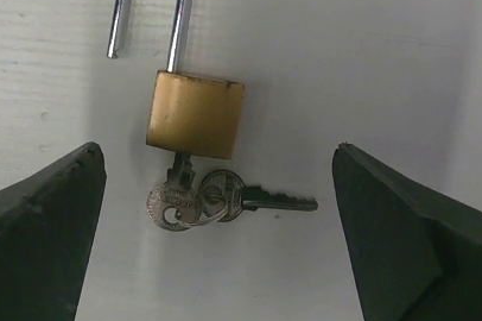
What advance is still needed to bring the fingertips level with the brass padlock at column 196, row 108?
1.4 cm

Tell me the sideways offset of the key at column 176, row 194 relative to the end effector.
left 1.5 cm

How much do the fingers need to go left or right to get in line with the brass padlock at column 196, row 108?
left 0.8 cm

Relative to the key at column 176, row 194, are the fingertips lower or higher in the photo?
higher

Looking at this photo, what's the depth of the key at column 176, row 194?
16.4 cm

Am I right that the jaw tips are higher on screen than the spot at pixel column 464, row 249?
yes

